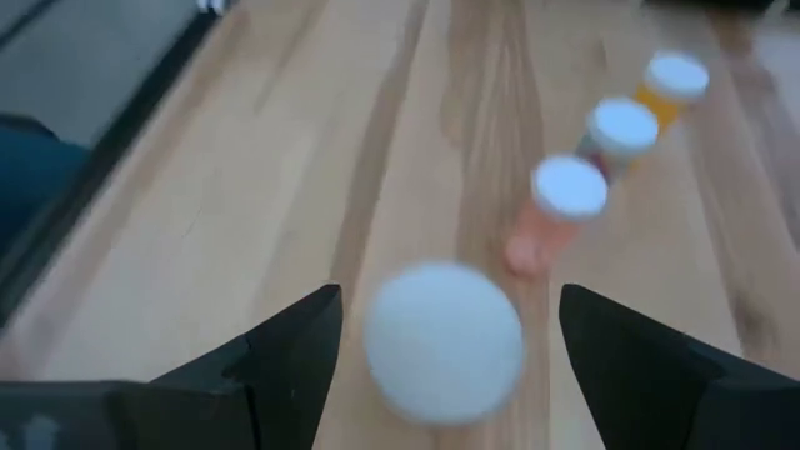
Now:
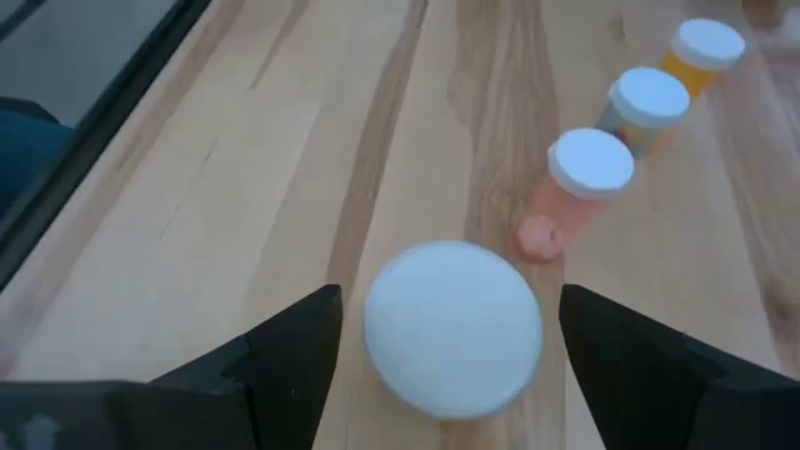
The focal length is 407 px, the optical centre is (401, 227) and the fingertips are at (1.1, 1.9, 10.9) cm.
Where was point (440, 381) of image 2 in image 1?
[432, 390]
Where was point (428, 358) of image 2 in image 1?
[421, 368]
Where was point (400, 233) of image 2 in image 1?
[397, 249]
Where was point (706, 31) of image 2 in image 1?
[674, 68]
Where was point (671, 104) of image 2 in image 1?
[642, 134]
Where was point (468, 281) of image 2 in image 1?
[457, 300]
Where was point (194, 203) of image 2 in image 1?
[205, 216]
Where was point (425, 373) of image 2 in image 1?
[418, 381]
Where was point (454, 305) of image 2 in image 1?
[444, 321]
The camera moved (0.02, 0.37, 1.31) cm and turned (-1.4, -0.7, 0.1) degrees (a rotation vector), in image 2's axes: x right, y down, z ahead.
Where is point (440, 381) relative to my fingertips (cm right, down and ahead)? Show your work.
In image 1: (432, 390)
Lens distortion: small
Without the rotation = (432, 390) rotated by (1.4, 0.7, -0.1) degrees = (437, 379)
Shift in x = 437 - 440 = -3 px, too small to triangulate
Depth ≈ 9.3 cm
Right of the camera = (x - centre x) × depth / focal length = (440 - 401) × 9.3 / 407 = 0.9 cm
Down from the camera = (y - centre y) × depth / focal length = (381 - 227) × 9.3 / 407 = 3.5 cm
From the fingertips = (right, down, depth) - fingertips = (0.9, 3.5, 9.3) - (1.1, 1.9, 10.9) = (-0.2, 1.6, -1.6) cm
Would the fingertips close on that exact spot? maybe
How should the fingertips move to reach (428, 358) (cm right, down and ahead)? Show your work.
In image 1: (421, 368)
Lens distortion: small
Without the rotation = (421, 368) rotated by (1.4, 0.7, -0.1) degrees = (426, 357)
Shift in x = 426 - 428 = -2 px, too small to triangulate
Depth ≈ 9.5 cm
Right of the camera = (x - centre x) × depth / focal length = (428 - 401) × 9.5 / 407 = 0.6 cm
Down from the camera = (y - centre y) × depth / focal length = (358 - 227) × 9.5 / 407 = 3.1 cm
From the fingertips = (right, down, depth) - fingertips = (0.6, 3.1, 9.5) - (1.1, 1.9, 10.9) = (-0.5, 1.2, -1.4) cm
Would the fingertips close on that exact spot? yes
